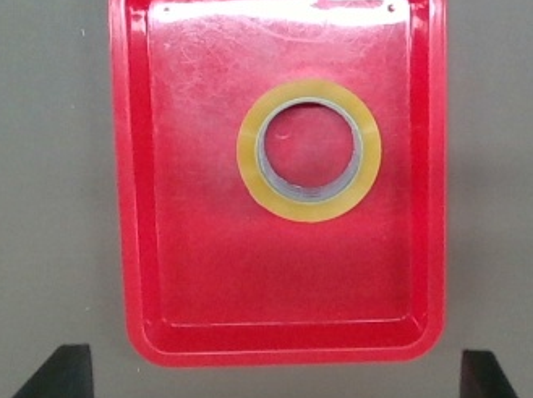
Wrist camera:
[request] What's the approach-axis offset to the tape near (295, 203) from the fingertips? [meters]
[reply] About 0.319m
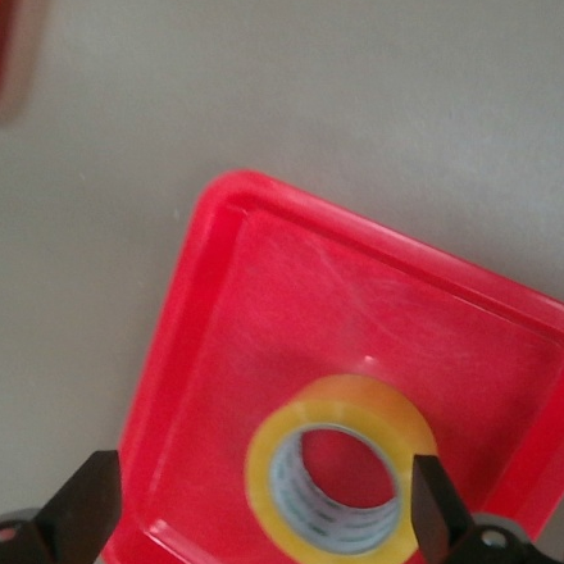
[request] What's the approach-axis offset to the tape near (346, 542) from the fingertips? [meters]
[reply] About 0.125m
